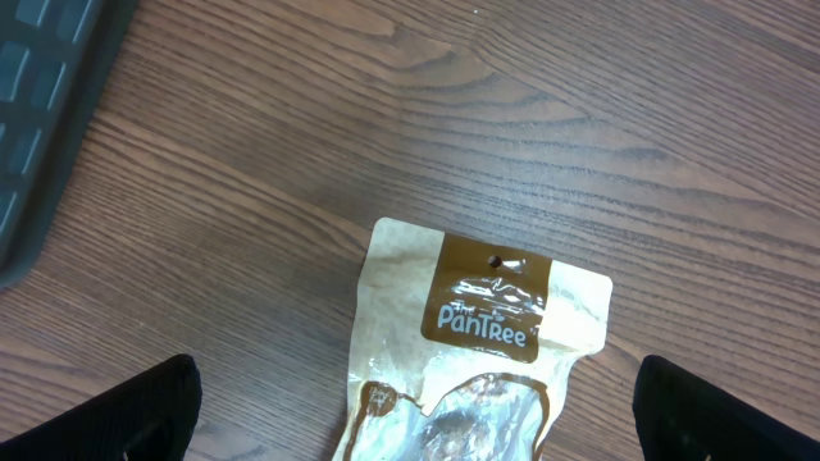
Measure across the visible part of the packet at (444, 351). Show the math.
Real span ≈ 13.7 cm
Endpoints: (352, 338), (569, 369)
Apparent span = sqrt((569 - 352)^2 + (369 - 338)^2) = 219 px
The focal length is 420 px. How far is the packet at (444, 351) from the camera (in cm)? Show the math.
Distance from the camera = focal length * real span / apparent span = 420 * 13.7 / 219 = 26.3 cm
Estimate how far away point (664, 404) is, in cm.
7.9
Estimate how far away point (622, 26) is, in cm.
25.3
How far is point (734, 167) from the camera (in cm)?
26.0
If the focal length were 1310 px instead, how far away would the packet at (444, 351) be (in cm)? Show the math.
Distance from the camera = focal length * real span / apparent span = 1310 * 13.7 / 219 = 81.9 cm
